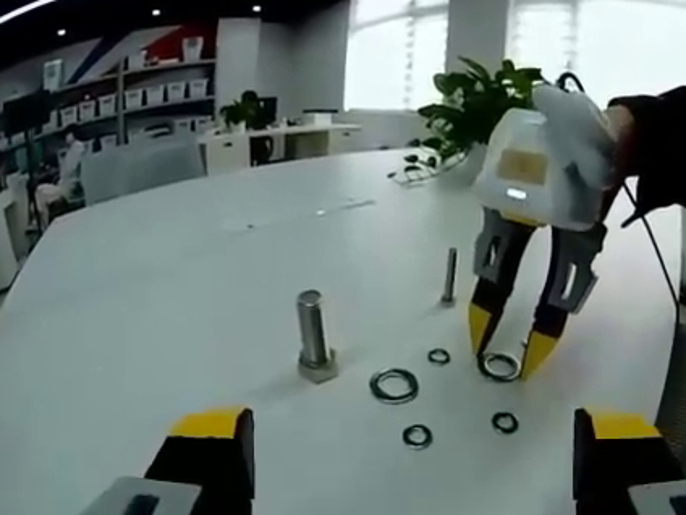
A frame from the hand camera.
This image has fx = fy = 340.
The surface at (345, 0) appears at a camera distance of 386.3 centimeters.
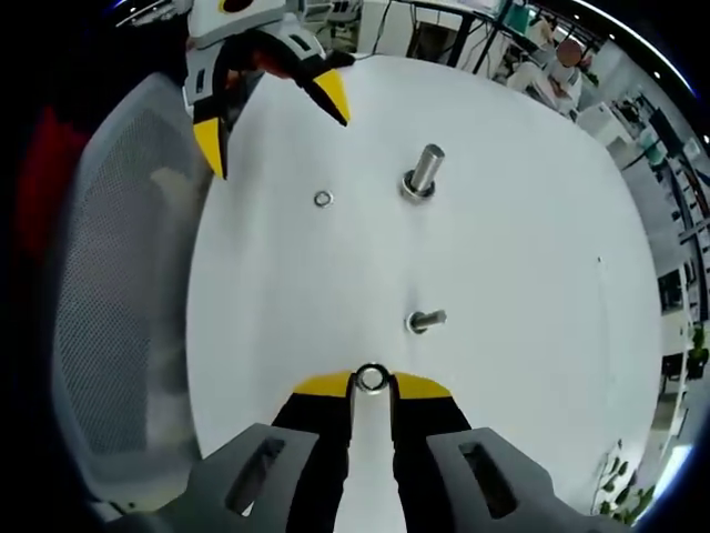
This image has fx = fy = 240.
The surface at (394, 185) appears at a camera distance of 23.7 centimeters.
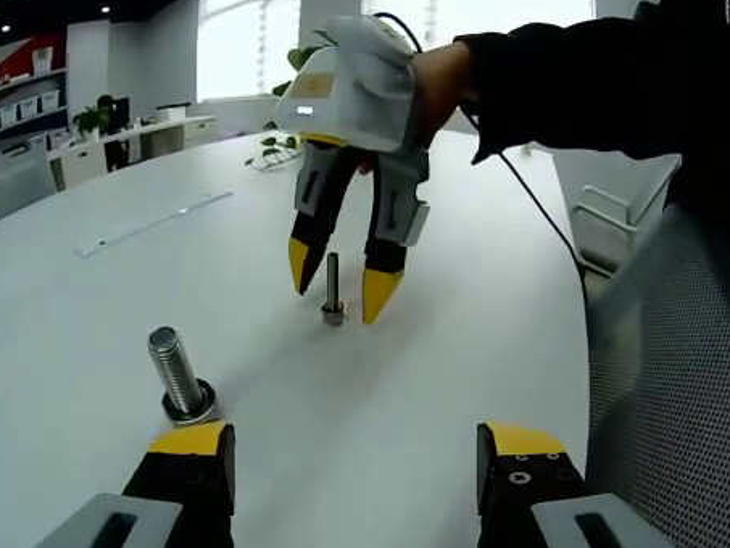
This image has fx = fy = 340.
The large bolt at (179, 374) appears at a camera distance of 15.7 centimeters.
